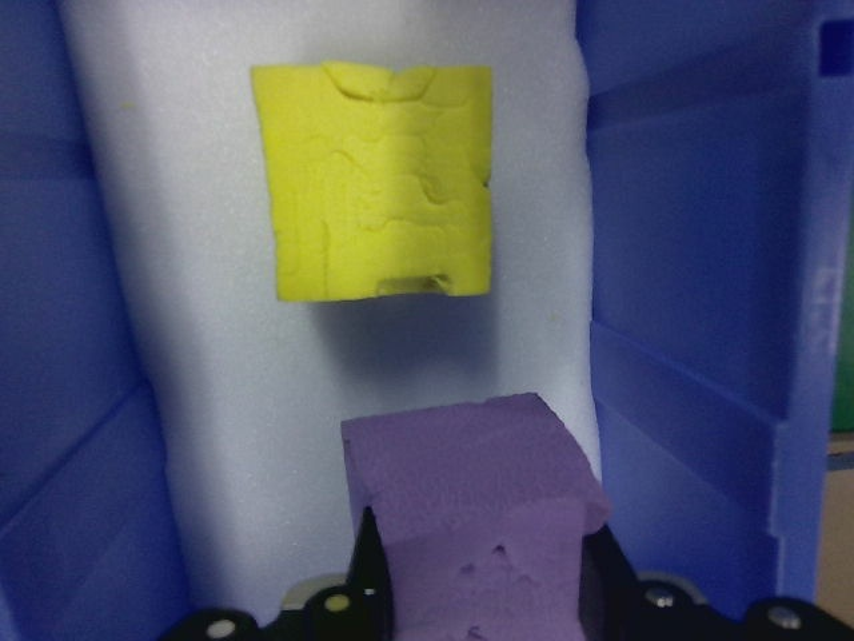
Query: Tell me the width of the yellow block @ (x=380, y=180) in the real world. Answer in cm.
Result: ~5.8 cm.
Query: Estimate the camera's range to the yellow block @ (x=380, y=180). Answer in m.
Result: ~0.161 m.
